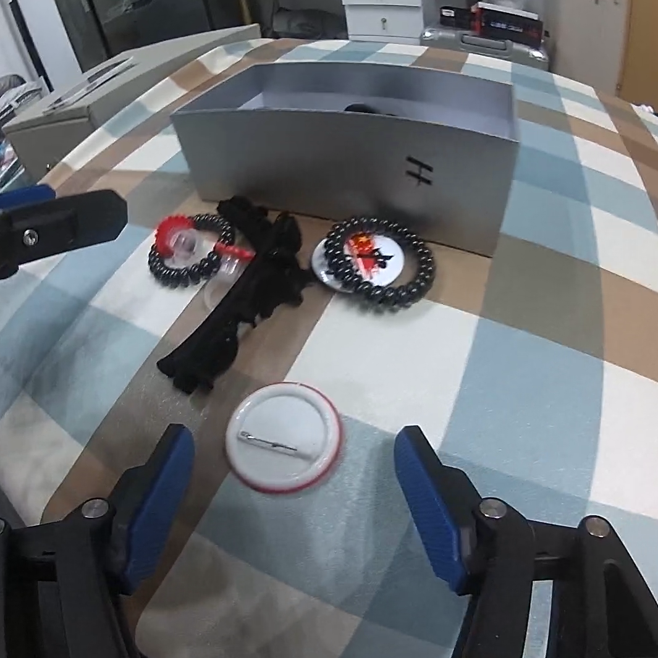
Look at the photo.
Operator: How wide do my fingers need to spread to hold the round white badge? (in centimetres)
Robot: 4.2
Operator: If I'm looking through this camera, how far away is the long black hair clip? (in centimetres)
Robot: 15.2
